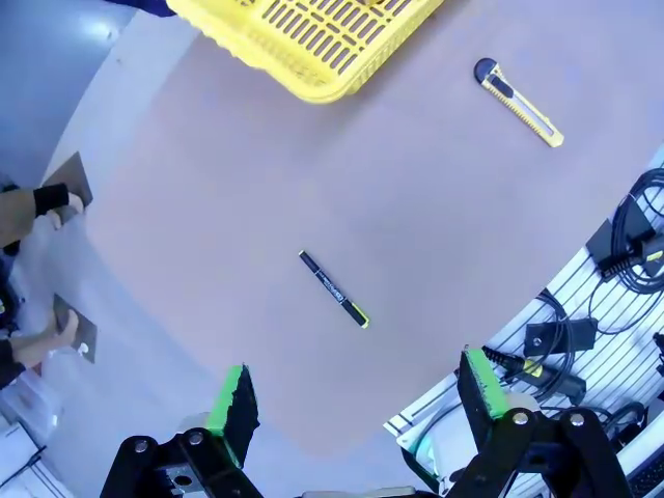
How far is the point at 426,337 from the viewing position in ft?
1.612

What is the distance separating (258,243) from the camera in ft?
1.663

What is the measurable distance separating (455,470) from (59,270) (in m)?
2.072

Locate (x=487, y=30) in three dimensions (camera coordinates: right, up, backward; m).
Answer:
(0.199, 0.282, -0.392)

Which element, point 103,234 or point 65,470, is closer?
point 103,234

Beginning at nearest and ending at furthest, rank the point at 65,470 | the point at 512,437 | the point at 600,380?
the point at 512,437 → the point at 600,380 → the point at 65,470

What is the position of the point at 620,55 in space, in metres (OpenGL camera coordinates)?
(0.404, 0.274, -0.356)

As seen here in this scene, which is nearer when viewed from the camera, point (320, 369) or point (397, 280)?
point (397, 280)

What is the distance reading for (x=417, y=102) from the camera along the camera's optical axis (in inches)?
16.95

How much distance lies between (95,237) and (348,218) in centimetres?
43.9

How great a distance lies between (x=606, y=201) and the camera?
408 millimetres

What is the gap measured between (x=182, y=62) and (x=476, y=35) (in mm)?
408

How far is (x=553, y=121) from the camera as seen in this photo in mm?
401

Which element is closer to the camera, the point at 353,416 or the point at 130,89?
the point at 353,416

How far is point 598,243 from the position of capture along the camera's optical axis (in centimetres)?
53.8

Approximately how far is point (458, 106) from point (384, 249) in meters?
0.205

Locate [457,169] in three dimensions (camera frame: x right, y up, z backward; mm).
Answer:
(156, 102, -439)

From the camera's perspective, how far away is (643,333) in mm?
560

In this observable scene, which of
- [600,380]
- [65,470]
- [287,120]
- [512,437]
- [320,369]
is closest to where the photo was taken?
[512,437]

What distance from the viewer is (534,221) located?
0.434m

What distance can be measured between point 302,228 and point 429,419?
0.456m

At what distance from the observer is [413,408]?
67.1cm

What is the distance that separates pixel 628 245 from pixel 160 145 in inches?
31.32
